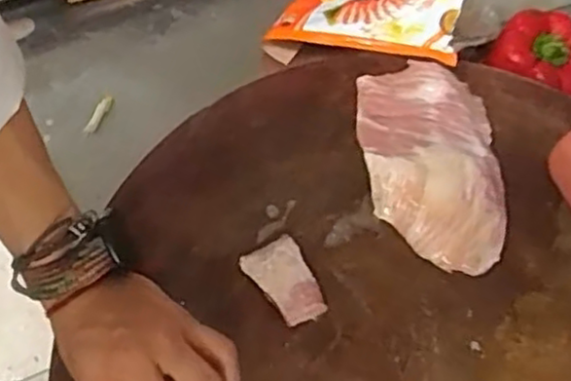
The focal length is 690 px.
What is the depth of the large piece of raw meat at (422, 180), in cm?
50.8
